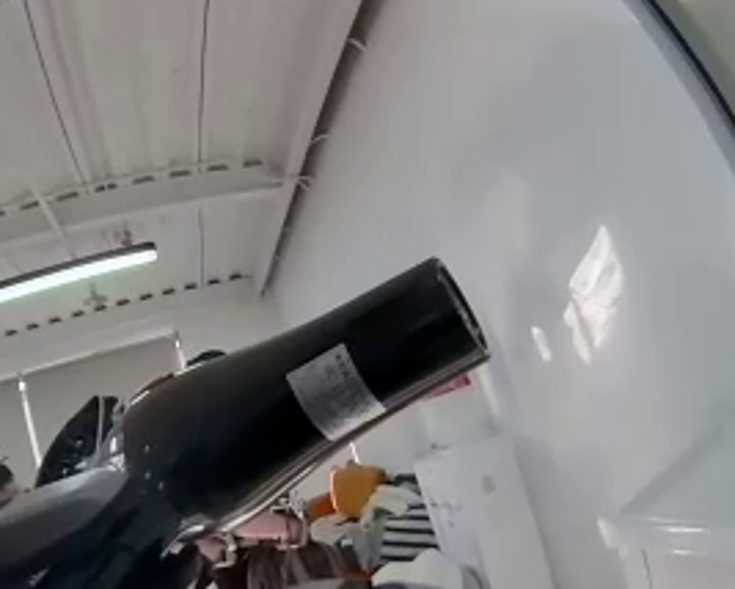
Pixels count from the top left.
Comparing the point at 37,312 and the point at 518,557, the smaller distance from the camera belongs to the point at 518,557.
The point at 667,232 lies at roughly 0.95 m from the camera.
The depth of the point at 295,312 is 4.19 m.
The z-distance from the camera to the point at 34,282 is 2.46 m.
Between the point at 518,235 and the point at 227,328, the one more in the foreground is the point at 518,235.
